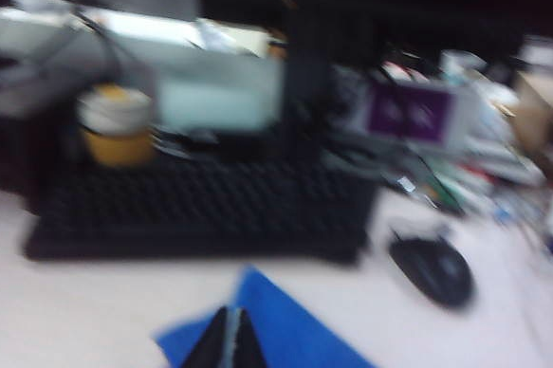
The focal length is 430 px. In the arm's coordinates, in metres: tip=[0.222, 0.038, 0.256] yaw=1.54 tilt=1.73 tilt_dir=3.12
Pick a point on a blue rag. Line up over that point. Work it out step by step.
Blue rag: pixel (275, 322)
Where the gripper would land: below the image
Error right in the image ≈ 0.022 m
Error up in the image ≈ 0.221 m
Image right, in the arm's axes = (cos(yaw), sin(yaw)) = (cos(1.54), sin(1.54)) = (0.031, 1.000)
Image up, in the arm's axes = (-sin(yaw), cos(yaw)) = (-1.000, 0.031)
Move = error right × image right + error up × image up = 0.022 × (0.031, 1.000) + 0.221 × (-1.000, 0.031) = (-0.220, 0.029) m
Goal = tip + move = (0.222, 0.038) + (-0.220, 0.029) = (0.002, 0.067) m
Distance to move = √((-0.220)² + 0.029²) = 0.222 m
Lined up to begin with (within 0.02 m)? 0.222 ≥ 0.02, so no
